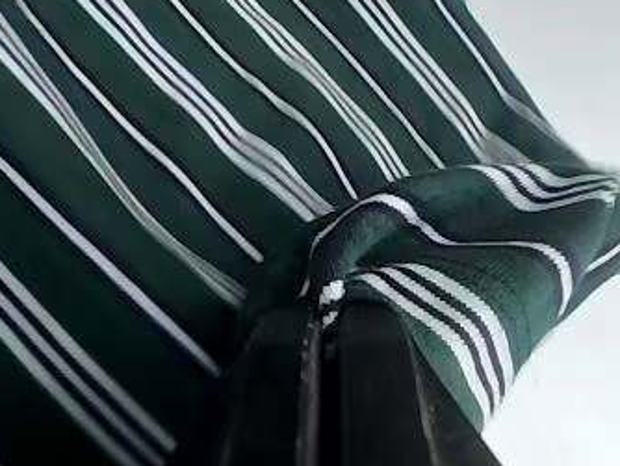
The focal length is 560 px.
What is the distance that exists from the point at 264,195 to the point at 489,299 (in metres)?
0.057

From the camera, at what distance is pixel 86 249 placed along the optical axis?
10.9 centimetres

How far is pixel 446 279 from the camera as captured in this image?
0.104m

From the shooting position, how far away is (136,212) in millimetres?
117

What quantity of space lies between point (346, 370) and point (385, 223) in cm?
5.6

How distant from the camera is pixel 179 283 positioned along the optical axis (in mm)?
112

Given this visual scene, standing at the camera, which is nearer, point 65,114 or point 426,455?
point 426,455

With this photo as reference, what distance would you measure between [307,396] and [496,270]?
0.061 meters

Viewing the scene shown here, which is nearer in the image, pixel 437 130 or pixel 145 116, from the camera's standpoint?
pixel 145 116

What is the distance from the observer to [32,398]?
0.102 meters

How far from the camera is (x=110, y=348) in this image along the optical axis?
104 mm

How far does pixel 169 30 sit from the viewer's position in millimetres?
151

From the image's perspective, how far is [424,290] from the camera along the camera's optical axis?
0.101 metres

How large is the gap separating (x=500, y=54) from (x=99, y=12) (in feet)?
0.476

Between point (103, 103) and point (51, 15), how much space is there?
27 mm

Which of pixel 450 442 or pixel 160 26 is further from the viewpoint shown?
pixel 160 26

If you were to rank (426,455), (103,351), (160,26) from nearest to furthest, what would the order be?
(426,455), (103,351), (160,26)

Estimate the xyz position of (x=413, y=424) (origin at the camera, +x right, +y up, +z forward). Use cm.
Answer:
(1.1, -2.1, 6.0)

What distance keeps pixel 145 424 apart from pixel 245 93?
8.9 cm

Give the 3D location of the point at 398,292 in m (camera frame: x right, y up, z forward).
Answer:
(0.016, -0.011, 0.099)

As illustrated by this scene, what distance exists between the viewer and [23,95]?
0.120 metres

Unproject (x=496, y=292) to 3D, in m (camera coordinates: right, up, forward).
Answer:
(0.035, -0.011, 0.105)

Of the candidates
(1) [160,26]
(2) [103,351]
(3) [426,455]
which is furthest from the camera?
(1) [160,26]
